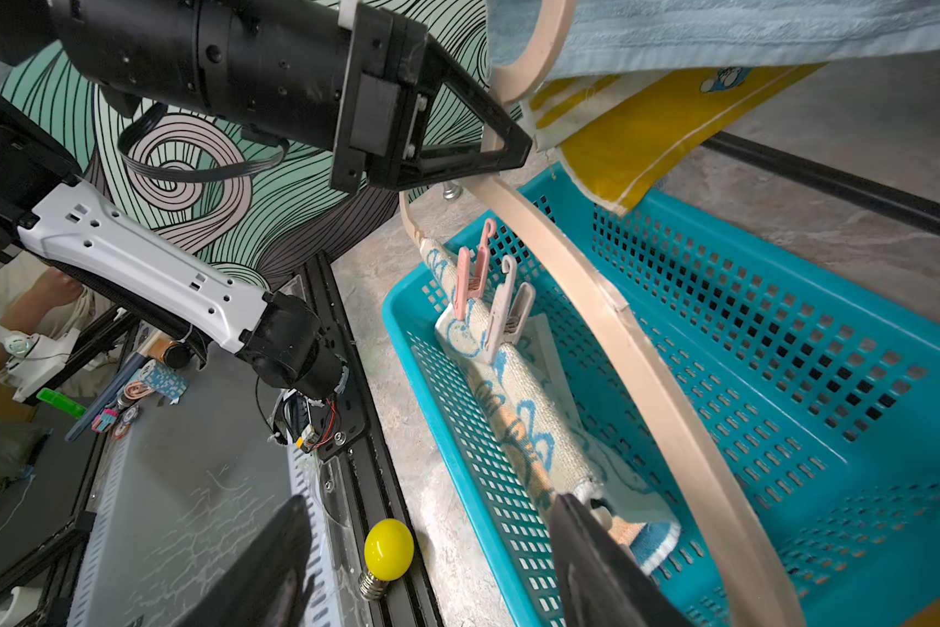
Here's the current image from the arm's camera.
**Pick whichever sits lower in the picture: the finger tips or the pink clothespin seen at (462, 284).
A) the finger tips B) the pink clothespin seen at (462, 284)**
A

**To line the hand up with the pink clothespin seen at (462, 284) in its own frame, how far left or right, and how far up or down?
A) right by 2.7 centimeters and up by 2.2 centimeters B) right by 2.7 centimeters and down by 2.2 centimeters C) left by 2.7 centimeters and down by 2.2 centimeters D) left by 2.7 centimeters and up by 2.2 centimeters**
B

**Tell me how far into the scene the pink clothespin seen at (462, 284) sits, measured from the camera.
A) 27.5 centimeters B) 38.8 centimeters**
A

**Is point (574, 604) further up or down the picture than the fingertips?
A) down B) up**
A

